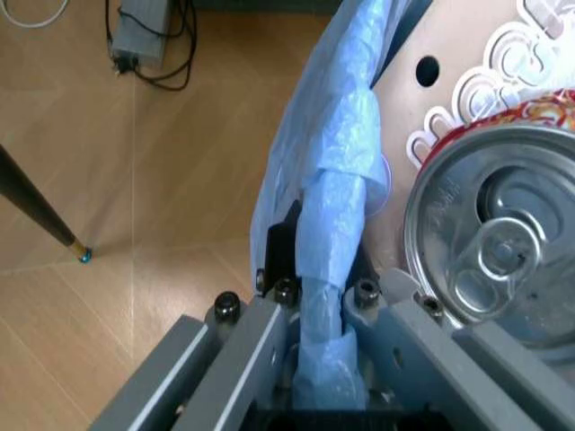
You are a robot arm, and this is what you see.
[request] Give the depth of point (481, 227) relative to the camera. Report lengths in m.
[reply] 0.121
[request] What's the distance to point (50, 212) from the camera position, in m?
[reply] 0.570
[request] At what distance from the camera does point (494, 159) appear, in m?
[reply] 0.116
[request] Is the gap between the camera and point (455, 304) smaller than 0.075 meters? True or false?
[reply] False
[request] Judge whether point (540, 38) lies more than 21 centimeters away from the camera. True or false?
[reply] False
